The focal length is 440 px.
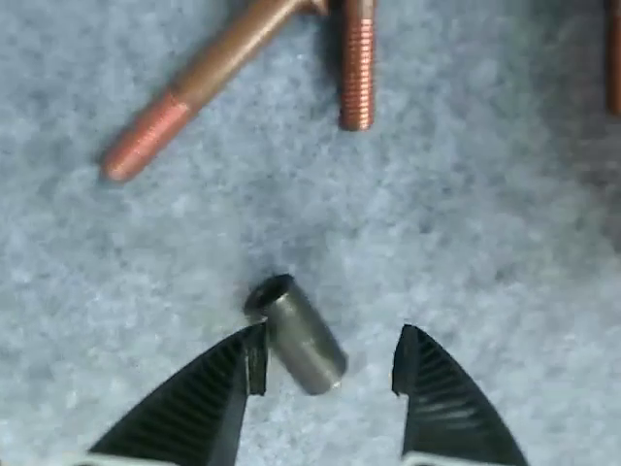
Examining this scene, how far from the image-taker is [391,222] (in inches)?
5.60

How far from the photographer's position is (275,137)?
0.121 metres

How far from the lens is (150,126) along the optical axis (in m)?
0.107

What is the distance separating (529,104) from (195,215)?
0.348 feet

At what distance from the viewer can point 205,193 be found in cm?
12.2

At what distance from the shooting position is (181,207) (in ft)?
0.401

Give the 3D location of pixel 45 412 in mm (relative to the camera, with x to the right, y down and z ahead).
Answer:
(-80, 58, 137)

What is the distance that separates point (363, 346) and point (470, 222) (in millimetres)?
58

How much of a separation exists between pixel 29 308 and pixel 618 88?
0.185 m

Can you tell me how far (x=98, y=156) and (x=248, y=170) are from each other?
0.038 meters

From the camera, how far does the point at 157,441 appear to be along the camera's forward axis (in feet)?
0.256

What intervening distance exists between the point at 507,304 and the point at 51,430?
16.5 cm

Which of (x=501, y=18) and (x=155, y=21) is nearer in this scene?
(x=155, y=21)

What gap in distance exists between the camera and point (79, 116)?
10.6cm

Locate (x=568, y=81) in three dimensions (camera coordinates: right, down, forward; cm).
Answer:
(8.1, -4.4, 13.6)

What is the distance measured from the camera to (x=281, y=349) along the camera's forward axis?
136 mm

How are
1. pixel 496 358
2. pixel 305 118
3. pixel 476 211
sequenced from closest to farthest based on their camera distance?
pixel 305 118
pixel 476 211
pixel 496 358

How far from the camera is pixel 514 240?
15.8cm

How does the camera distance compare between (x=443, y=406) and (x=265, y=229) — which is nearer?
(x=443, y=406)

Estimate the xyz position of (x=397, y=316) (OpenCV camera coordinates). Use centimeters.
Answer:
(3.4, 3.3, 15.9)

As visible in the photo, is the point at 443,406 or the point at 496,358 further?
the point at 496,358

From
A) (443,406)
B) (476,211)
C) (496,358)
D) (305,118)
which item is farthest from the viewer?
(496,358)

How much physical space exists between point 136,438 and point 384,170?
3.71 inches
